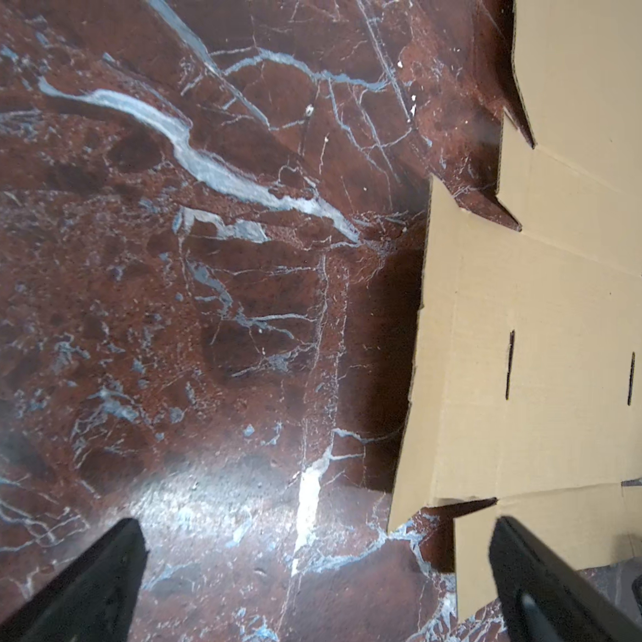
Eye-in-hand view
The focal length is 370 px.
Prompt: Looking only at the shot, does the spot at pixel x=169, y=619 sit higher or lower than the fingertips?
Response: In the shot, the spot at pixel x=169, y=619 appears lower than the fingertips.

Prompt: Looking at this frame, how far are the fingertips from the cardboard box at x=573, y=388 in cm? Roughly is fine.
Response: Measured from the fingertips, the cardboard box is 24 cm away.

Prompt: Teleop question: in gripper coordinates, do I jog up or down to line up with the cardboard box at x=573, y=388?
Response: In the gripper's frame, the vertical direction toward the cardboard box at x=573, y=388 is down.

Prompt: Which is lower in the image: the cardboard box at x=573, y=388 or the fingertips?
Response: The fingertips are lower in the image.

